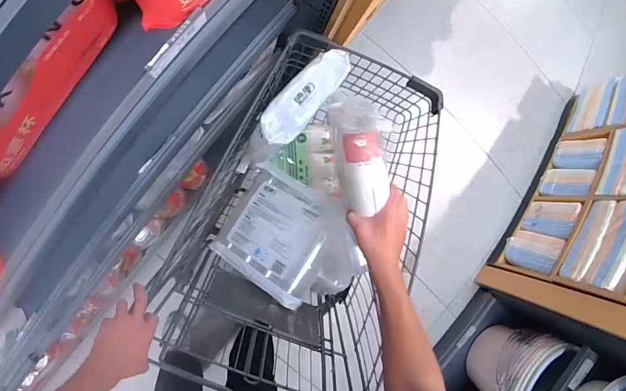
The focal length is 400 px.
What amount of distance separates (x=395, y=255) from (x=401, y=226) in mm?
53

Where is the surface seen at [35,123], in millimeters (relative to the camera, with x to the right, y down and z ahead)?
(-332, -97, 398)

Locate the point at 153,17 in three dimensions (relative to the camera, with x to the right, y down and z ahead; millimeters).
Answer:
(-186, -230, 440)

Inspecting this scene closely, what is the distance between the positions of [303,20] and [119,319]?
749mm

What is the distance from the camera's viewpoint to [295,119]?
781 millimetres

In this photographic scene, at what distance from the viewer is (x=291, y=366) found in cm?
121.4

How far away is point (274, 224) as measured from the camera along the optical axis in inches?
35.11

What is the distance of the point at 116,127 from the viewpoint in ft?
1.475

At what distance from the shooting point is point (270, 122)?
76.6cm

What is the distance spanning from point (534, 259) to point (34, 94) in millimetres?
1741

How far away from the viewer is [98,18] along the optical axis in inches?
15.37

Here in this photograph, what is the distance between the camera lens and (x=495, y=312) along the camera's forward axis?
4.922 feet

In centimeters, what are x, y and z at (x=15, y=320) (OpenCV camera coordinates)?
(-60.4, 26.1, 63.0)

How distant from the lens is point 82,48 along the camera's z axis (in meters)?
0.401

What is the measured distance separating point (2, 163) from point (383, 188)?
0.584 meters

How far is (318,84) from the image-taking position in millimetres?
814
